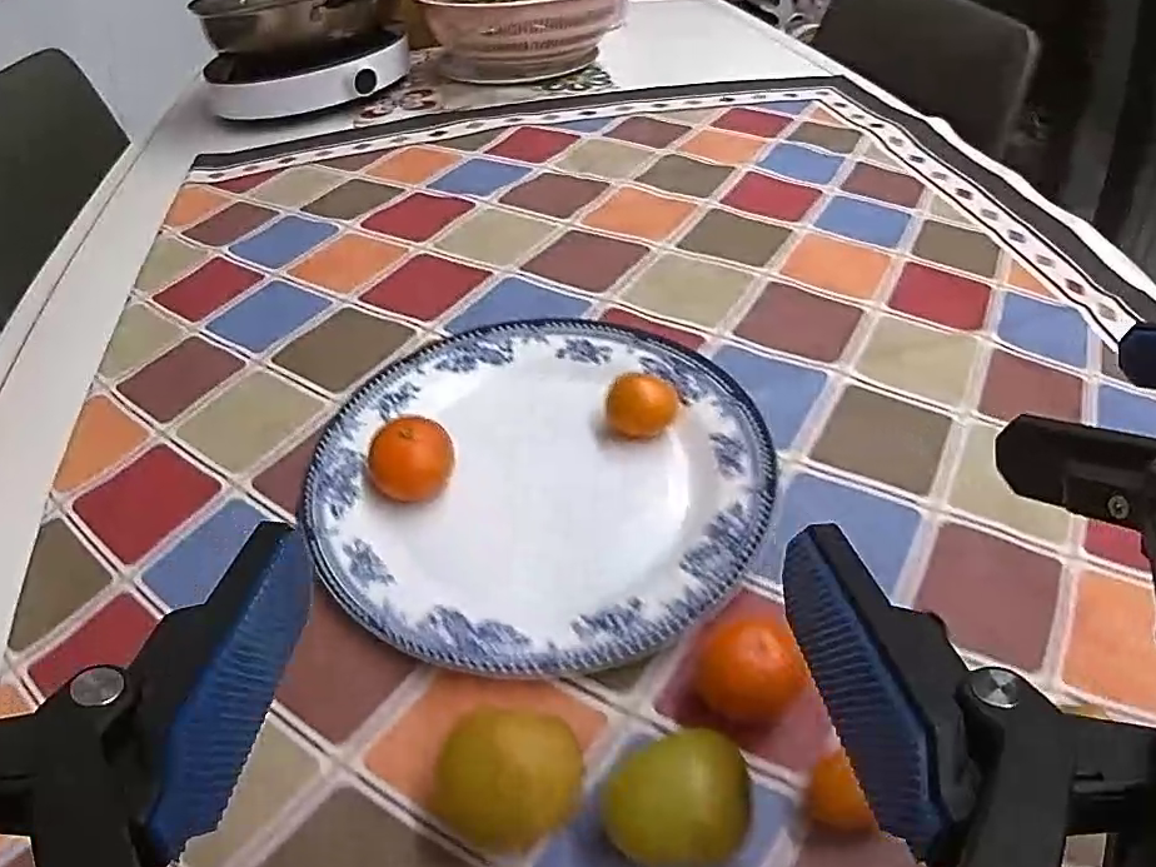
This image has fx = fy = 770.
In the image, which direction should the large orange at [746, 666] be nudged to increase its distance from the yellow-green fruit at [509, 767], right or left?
right
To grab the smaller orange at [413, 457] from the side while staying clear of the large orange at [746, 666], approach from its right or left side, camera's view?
left
